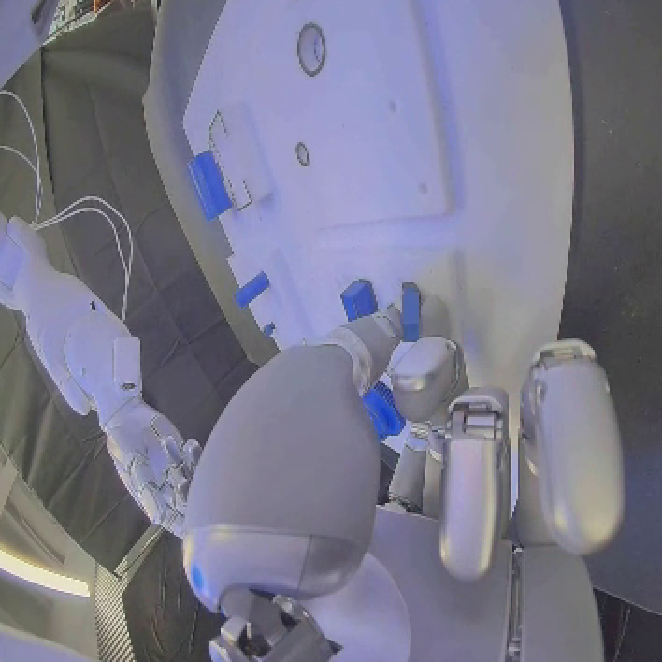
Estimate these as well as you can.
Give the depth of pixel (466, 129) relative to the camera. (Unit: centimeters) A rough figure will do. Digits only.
8
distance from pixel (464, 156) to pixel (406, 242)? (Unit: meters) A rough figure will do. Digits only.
0.05
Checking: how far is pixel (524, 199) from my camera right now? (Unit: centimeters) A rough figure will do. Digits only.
7
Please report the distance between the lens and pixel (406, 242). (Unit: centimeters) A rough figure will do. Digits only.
13
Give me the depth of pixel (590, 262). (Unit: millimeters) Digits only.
64
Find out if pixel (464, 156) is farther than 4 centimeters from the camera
Yep
